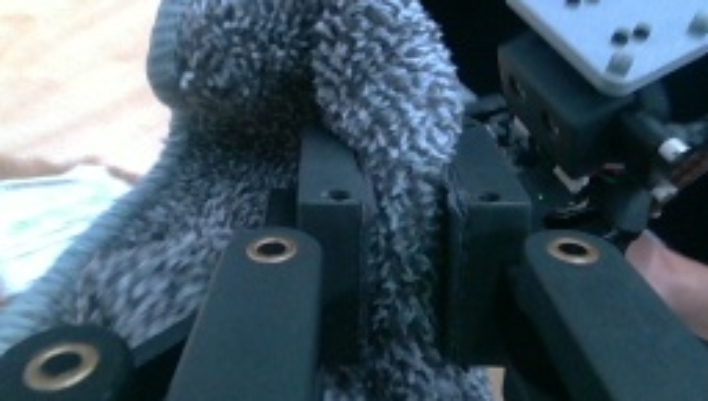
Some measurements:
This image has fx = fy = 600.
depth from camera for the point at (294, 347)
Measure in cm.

6.1 cm.

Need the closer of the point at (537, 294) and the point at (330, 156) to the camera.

The point at (537, 294).

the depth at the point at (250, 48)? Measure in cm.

10.6 cm.

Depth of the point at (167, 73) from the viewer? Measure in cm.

11.6 cm.

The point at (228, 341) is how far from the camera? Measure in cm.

6.2 cm.

